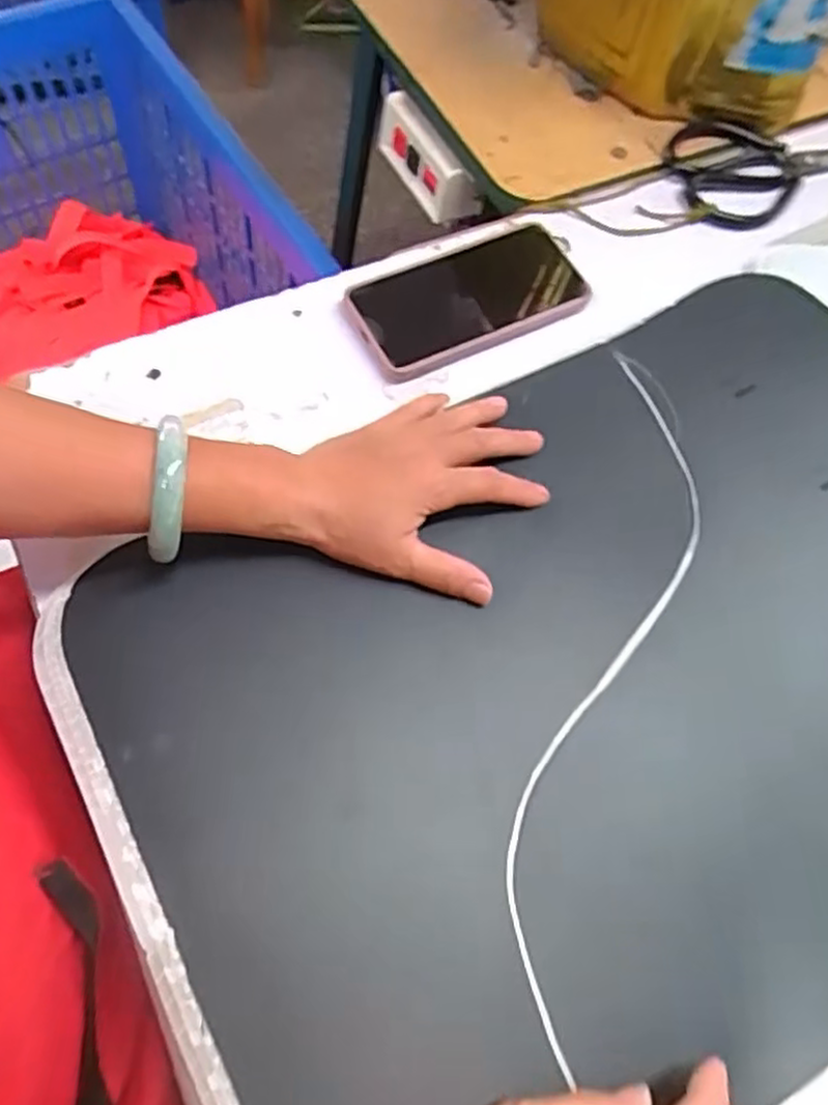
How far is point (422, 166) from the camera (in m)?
0.640
